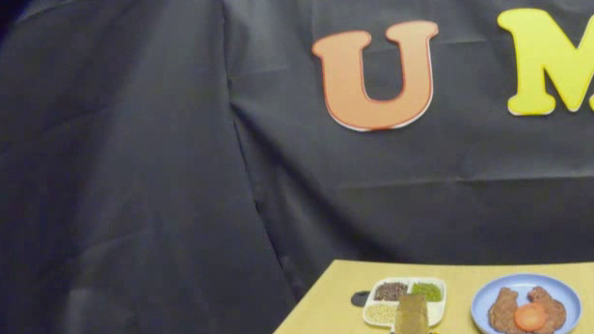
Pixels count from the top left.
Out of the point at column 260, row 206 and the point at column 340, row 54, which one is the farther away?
the point at column 260, row 206
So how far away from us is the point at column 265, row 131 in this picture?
~86.7cm
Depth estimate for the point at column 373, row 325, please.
~50.3cm
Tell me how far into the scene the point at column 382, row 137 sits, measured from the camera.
~76.1cm
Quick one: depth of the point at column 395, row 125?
~73.9cm
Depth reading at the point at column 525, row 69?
~54.9cm
